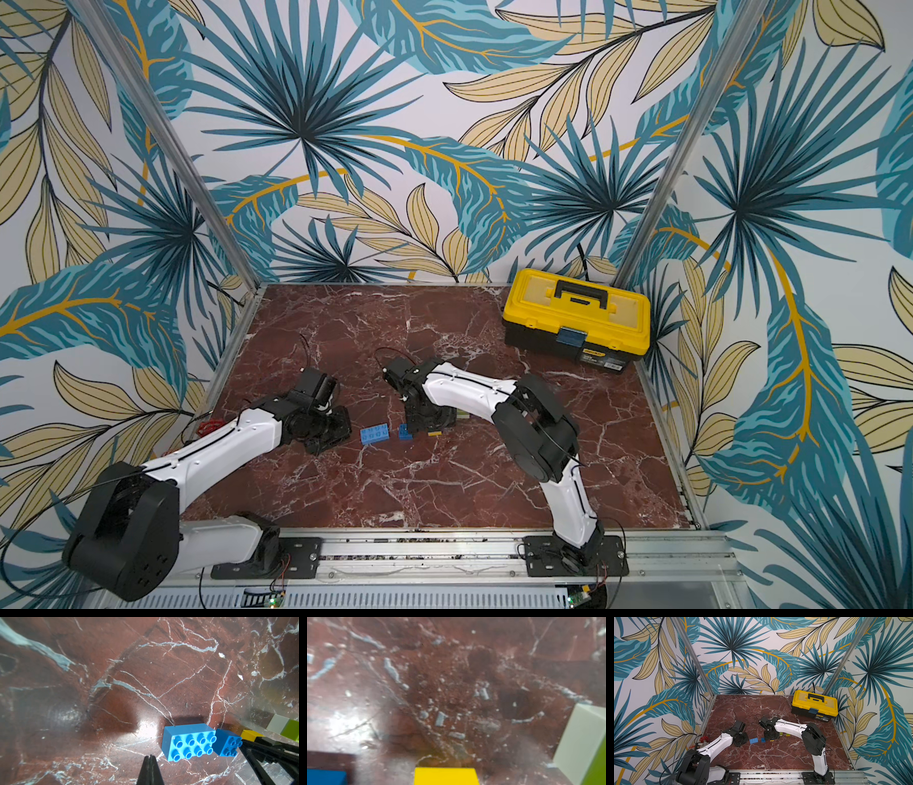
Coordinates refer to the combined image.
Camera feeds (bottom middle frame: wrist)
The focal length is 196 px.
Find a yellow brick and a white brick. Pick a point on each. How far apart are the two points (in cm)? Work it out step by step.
Yellow brick: at (446, 782), depth ≈ 9.0 cm
White brick: at (584, 735), depth ≈ 8.8 cm
Difference across the image ≈ 6.5 cm
Depth difference = 9.0 - 8.8 = 0.2 cm
Distance = sqrt(difference across the image^2 + depth difference^2) = sqrt(6.5^2 + 0.2^2) = 6.5 cm
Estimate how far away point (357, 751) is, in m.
0.100
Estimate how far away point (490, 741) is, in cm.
10.0
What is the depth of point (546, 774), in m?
0.109
